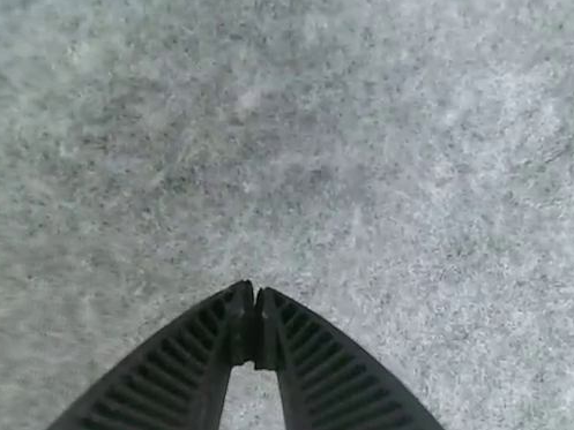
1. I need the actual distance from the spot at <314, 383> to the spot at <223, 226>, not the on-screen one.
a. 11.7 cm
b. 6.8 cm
b
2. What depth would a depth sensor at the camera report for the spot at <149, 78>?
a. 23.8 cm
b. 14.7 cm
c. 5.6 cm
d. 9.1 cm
b
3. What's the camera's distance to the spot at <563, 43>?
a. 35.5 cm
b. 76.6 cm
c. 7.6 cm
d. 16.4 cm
d
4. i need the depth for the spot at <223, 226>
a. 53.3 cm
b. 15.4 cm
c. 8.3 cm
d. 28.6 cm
b
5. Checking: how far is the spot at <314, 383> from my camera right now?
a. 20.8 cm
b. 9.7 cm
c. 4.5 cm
b
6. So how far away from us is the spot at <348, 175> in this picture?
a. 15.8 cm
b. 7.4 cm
a
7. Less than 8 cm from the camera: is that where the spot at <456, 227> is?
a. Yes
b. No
b
